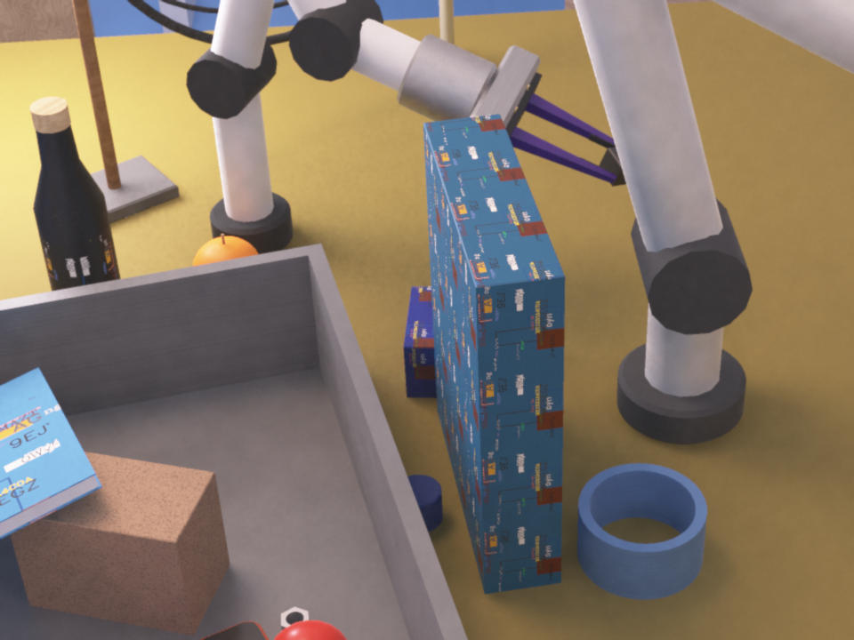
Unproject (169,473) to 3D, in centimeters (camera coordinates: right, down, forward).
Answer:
(-18.2, 10.8, 111.8)

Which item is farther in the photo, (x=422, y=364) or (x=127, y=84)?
(x=127, y=84)

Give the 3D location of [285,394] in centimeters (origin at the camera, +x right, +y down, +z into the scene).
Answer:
(-11.9, 6.2, 133.0)

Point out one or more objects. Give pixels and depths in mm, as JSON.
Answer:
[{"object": "box", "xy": [497, 350], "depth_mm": 1010}]

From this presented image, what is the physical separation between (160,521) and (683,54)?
0.958m

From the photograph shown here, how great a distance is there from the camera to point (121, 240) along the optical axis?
5.030 ft

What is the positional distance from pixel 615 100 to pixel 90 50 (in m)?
0.599

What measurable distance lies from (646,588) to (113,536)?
1.230ft

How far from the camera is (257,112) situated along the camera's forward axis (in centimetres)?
143.0

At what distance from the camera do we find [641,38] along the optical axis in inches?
41.99

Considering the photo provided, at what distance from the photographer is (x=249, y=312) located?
4.282 ft

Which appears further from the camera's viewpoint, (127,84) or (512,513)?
(127,84)

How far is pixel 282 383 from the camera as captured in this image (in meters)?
1.342

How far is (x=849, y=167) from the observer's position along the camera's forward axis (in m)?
1.584

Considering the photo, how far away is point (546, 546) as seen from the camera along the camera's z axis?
1.123 meters

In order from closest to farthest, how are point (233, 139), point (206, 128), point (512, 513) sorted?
point (512, 513)
point (233, 139)
point (206, 128)

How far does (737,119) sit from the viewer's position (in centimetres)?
166.9

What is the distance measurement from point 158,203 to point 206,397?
319mm
